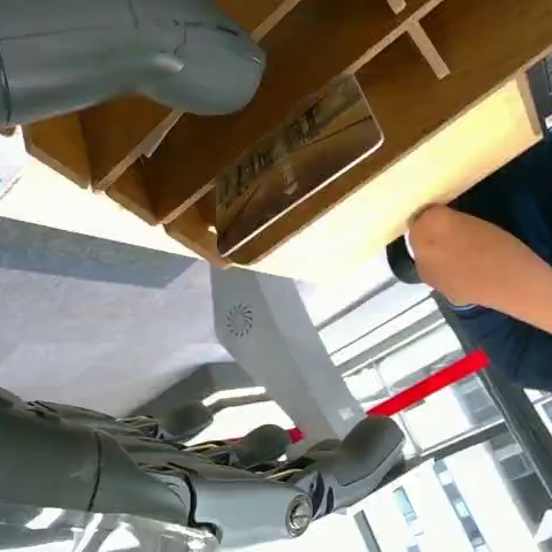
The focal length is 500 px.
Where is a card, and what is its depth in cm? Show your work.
Location: (300, 162)
Edges: (215, 216), (368, 104)
Span in pixels = sqrt((368 - 215)^2 + (216 - 104)^2) = 190 px
Physical span ≈ 5.6 cm
Distance from the camera = focal length * physical span / span in pixels = 500 * 5.6 / 190 = 14.7 cm
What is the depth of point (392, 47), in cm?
17.1
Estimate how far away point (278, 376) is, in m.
1.279
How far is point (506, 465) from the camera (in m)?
3.043
